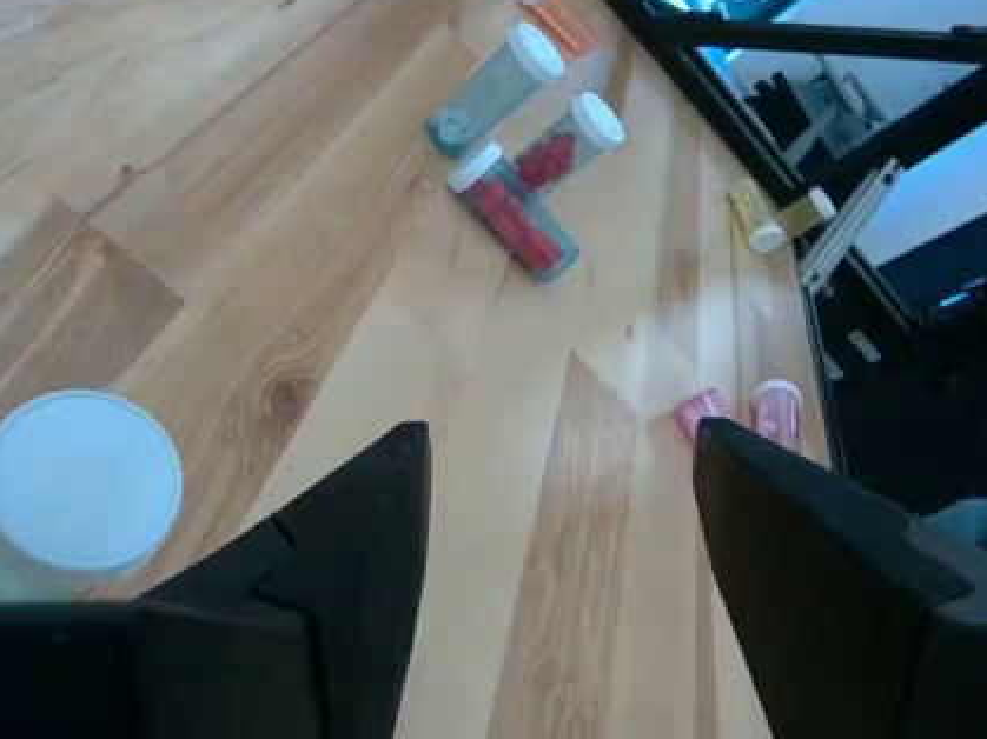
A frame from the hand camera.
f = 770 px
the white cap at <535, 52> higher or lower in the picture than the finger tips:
Higher
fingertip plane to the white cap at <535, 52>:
23 cm
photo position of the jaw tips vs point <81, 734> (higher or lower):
Higher
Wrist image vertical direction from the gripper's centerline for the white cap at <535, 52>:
Up
